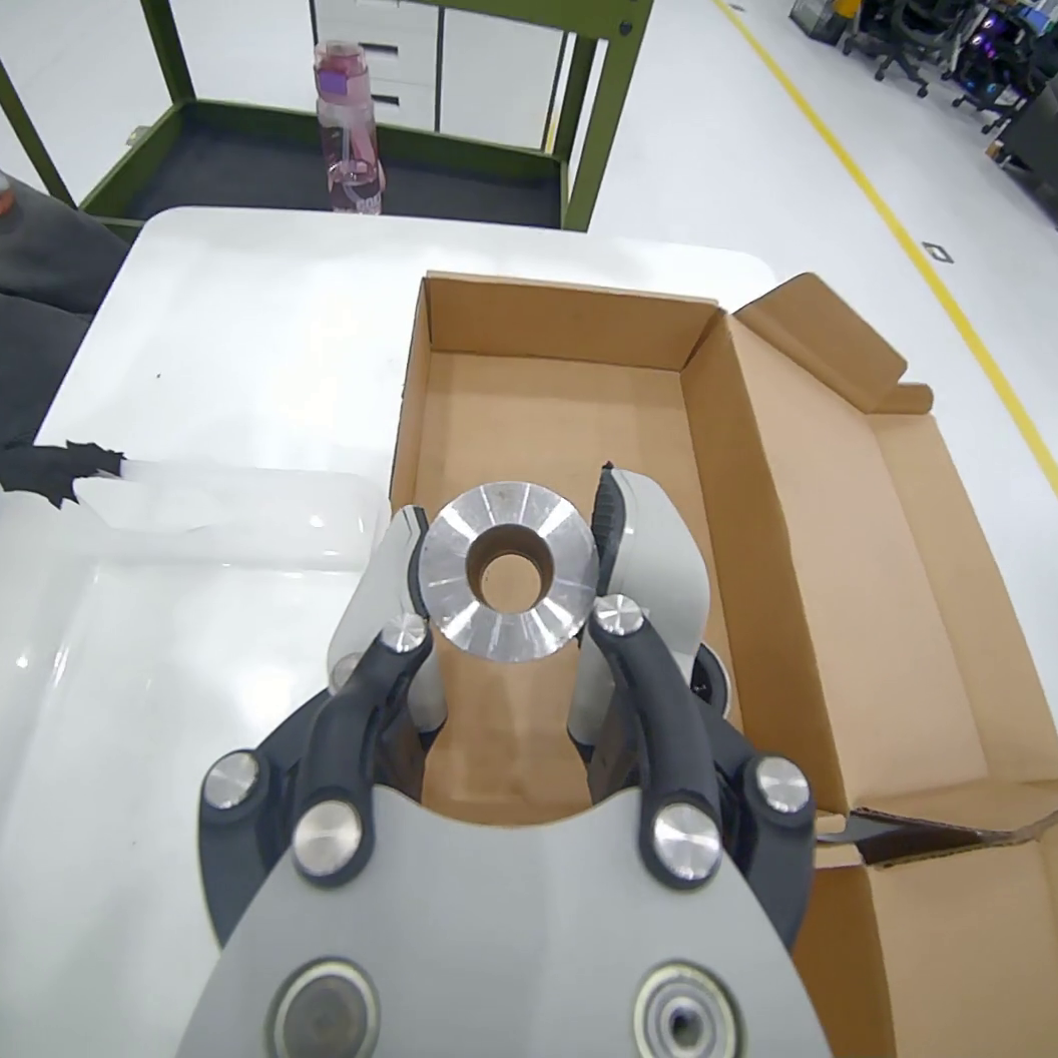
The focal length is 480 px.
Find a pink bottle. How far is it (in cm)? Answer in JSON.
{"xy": [350, 130], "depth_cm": 61.8}
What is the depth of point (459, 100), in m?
1.511
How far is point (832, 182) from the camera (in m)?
1.903
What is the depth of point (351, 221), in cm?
43.6
